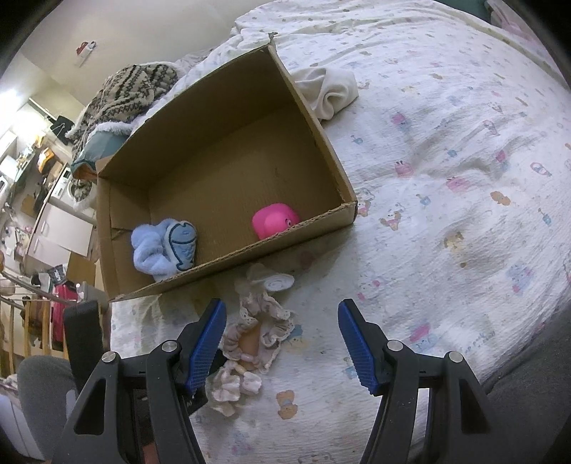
Query: Which one is more distant from the lens: the spot at x=123, y=349 or the spot at x=313, y=235? Use a full sentence.
Result: Of the spot at x=123, y=349 and the spot at x=313, y=235, the camera is farther from the spot at x=123, y=349.
Query: Guess how far the bed at x=446, y=143 is from the lens. I need it in centimeters. Use a full sentence.
Result: Seen from the camera, the bed at x=446, y=143 lies at a depth of 17.7 centimetres.
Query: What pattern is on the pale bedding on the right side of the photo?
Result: It has scattered small, soft-coloured blotches on a whitish background.
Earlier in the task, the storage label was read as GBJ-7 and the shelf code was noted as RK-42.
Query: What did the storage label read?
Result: The storage label read GBJ-7.
Query: Find the distance between the spot at x=364, y=73 and the camera. I need it in centimeters. Tell me briefly.
Result: The spot at x=364, y=73 sits 26.4 centimetres from the camera.
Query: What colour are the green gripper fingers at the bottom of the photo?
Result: Black
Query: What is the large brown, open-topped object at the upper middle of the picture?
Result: Box
